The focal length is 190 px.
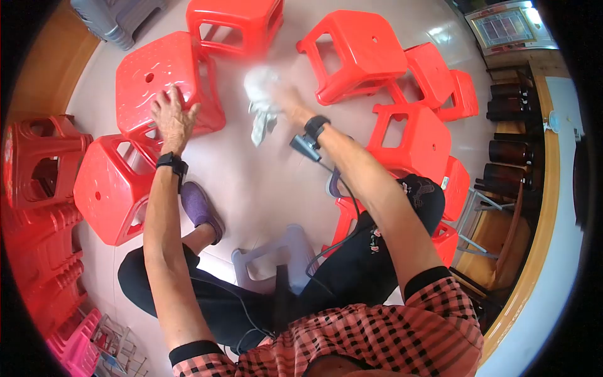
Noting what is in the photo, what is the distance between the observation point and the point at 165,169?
28.4 cm

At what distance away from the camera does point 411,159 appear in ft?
1.81

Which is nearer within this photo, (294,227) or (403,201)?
(403,201)

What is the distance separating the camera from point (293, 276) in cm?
50.1

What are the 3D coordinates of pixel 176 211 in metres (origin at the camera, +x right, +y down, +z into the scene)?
(-0.199, 0.054, 0.274)

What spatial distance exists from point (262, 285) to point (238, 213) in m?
0.31

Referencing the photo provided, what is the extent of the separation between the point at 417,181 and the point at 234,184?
1.981 feet

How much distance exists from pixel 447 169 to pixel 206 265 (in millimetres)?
1338

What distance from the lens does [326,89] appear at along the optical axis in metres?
0.67

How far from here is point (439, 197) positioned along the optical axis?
1.040ft

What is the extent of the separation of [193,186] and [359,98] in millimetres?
783

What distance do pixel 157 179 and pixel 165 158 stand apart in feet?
0.14

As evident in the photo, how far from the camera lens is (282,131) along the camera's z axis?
0.71 meters

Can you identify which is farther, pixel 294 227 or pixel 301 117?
pixel 294 227

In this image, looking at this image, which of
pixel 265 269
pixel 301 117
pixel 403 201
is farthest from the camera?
pixel 265 269

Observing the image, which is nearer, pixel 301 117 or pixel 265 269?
pixel 301 117

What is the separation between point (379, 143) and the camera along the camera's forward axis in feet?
2.29

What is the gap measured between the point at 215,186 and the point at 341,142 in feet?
1.73

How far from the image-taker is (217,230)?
2.087ft

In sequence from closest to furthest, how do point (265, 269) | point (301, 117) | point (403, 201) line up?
point (403, 201)
point (301, 117)
point (265, 269)

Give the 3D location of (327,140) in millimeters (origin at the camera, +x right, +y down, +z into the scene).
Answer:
(58, -70, 343)

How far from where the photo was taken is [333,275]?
1.287 ft

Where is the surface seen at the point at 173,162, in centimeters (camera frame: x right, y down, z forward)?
(-22.4, -3.1, 30.2)
